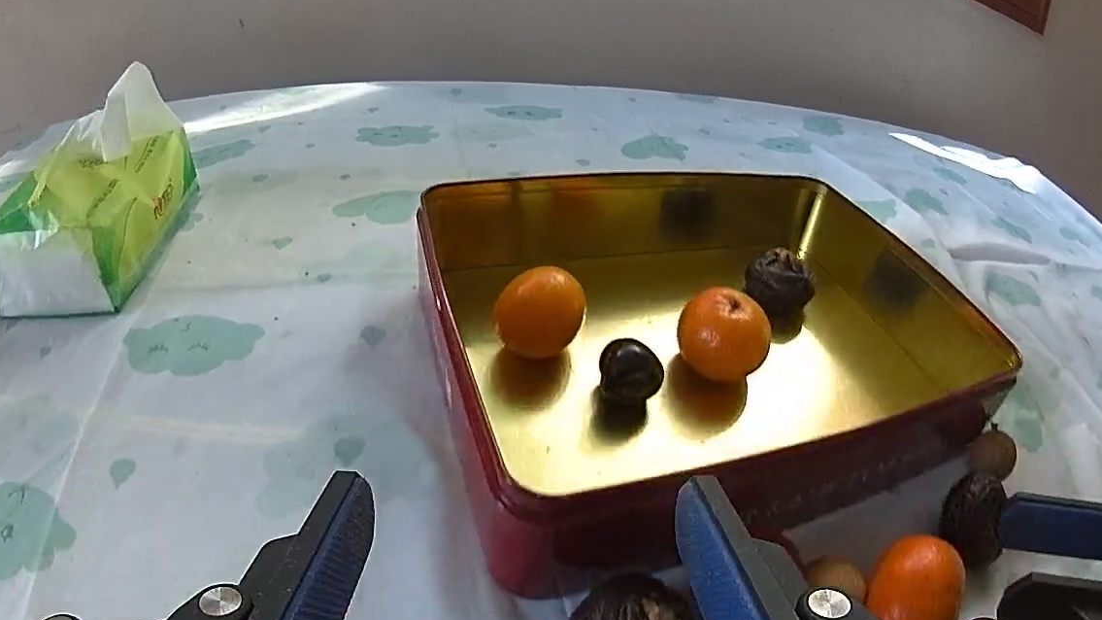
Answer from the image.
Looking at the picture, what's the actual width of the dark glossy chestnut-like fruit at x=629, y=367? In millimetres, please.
Something like 25 millimetres.
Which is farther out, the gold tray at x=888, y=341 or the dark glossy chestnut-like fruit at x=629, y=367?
I think the gold tray.
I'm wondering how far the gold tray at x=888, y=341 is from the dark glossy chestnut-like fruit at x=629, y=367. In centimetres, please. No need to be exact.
Looks like 17 centimetres.
